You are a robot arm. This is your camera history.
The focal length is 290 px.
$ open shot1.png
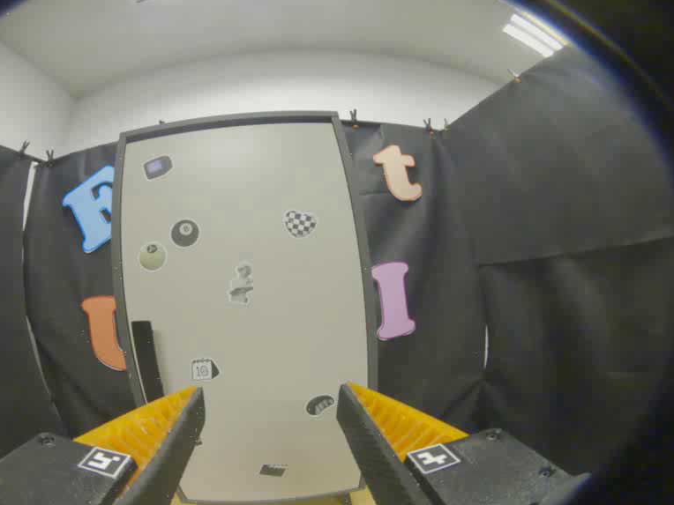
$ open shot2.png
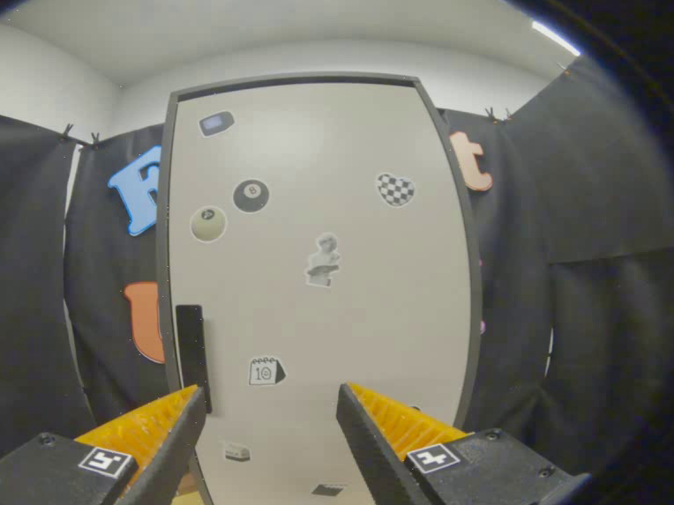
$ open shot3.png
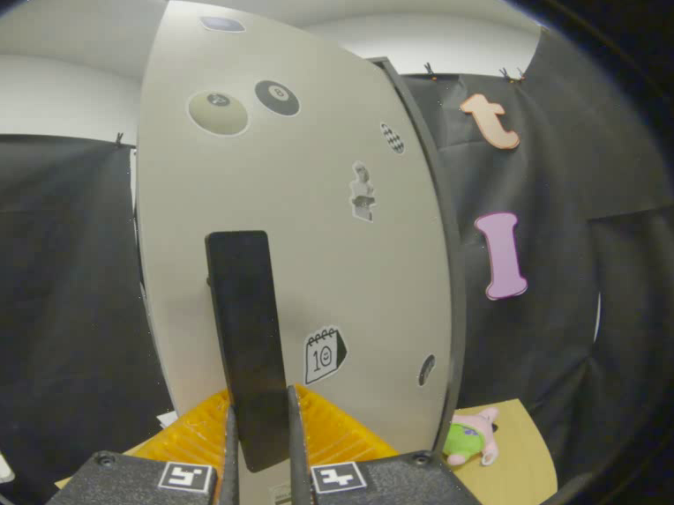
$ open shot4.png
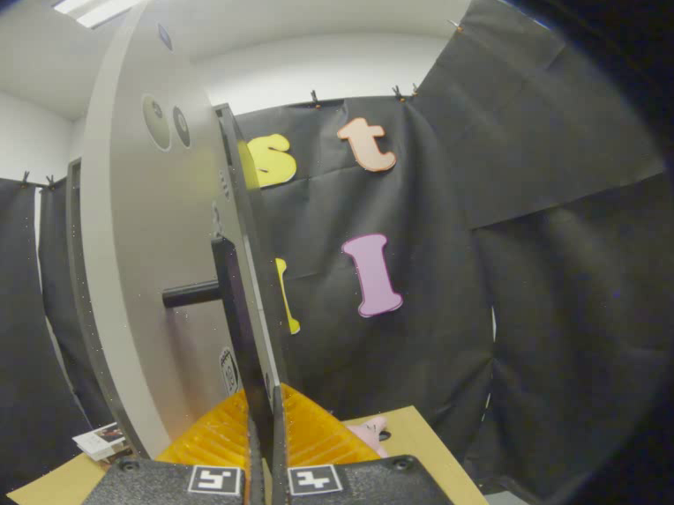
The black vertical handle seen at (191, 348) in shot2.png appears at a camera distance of 11.2 inches.
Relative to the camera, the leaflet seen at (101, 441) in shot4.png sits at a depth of 17.7 inches.
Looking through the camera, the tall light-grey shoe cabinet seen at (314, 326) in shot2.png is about 12.2 inches away.
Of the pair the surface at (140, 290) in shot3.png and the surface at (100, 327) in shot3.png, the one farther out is the surface at (140, 290) in shot3.png.
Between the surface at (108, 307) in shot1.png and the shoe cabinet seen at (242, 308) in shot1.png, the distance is 32.1 inches.
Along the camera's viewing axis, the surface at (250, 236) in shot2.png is 12.5 inches out.
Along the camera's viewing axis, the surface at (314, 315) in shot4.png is 37.0 inches out.
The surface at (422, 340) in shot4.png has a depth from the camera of 37.6 inches.
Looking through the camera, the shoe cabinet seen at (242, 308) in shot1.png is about 15.3 inches away.
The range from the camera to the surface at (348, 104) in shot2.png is 14.3 inches.
